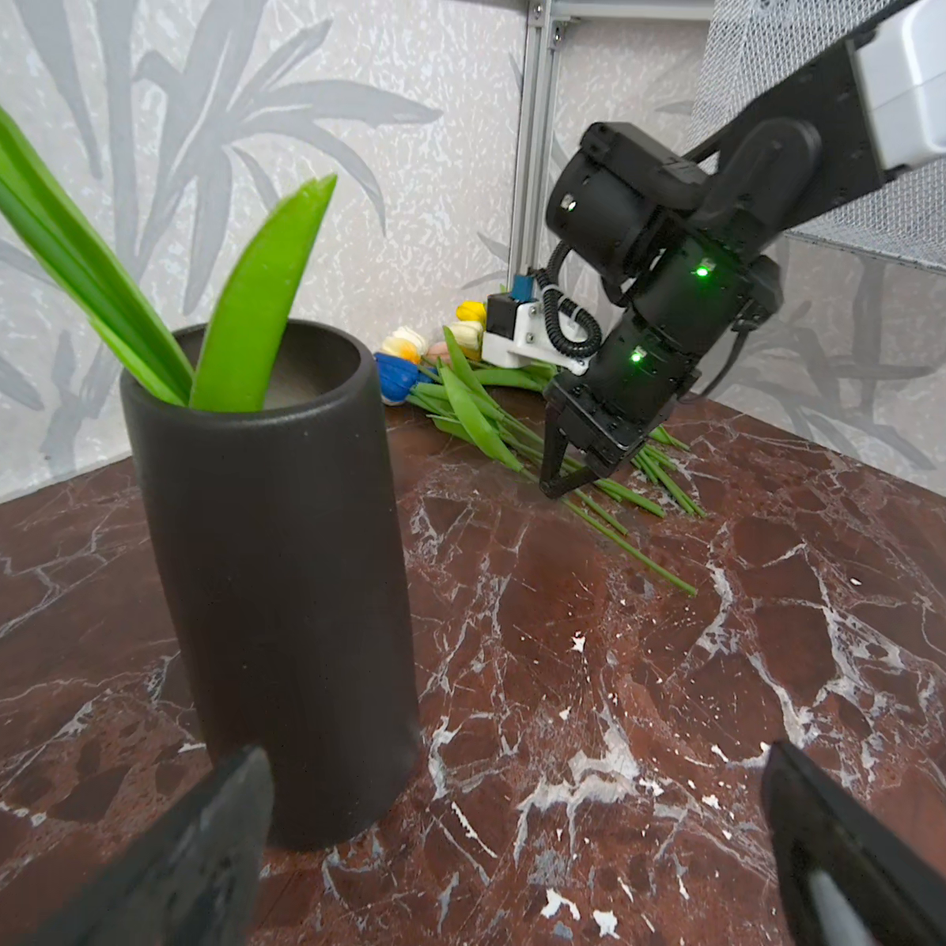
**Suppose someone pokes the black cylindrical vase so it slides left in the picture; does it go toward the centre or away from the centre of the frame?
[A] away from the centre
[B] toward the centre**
A

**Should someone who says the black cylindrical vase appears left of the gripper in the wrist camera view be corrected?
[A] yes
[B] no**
B

